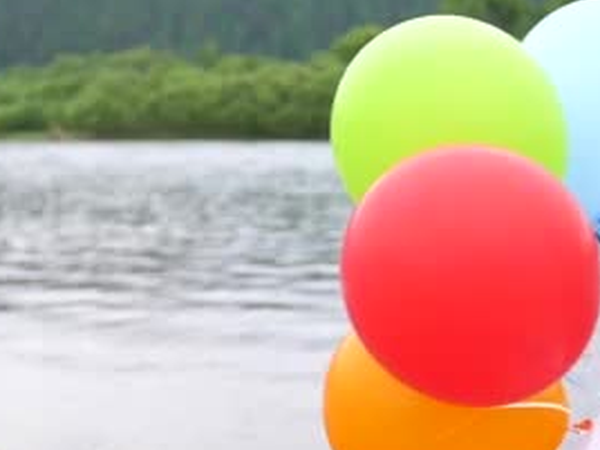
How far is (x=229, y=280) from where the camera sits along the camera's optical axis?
2265 centimetres

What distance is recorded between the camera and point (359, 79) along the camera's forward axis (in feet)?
9.59

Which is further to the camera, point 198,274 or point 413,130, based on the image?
point 198,274

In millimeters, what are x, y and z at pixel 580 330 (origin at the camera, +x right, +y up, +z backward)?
(514, -193, -2475)

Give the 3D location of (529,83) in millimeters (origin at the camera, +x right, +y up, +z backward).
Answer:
(482, 297, -2830)

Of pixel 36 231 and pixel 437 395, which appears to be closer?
pixel 437 395

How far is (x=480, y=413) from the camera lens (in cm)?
281

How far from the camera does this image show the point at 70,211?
4071 centimetres

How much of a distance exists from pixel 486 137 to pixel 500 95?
0.09 meters

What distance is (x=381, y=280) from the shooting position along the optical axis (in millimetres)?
2377

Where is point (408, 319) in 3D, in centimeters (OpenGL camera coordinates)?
(19, -17, -239)

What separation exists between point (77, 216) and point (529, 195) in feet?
122

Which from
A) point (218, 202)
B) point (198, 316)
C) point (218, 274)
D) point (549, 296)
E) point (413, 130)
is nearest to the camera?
point (549, 296)

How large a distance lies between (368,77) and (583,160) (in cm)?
58

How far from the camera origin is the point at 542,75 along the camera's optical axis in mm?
2911

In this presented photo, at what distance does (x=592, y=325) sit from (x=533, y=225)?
299 mm

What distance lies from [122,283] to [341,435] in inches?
780

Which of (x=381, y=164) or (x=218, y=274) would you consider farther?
(x=218, y=274)

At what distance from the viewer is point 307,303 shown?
62.8 feet

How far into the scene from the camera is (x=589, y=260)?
2414 mm

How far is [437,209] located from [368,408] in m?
0.70

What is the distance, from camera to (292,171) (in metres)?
61.4

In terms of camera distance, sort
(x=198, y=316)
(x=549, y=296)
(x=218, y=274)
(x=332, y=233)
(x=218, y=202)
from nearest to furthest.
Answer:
1. (x=549, y=296)
2. (x=198, y=316)
3. (x=218, y=274)
4. (x=332, y=233)
5. (x=218, y=202)
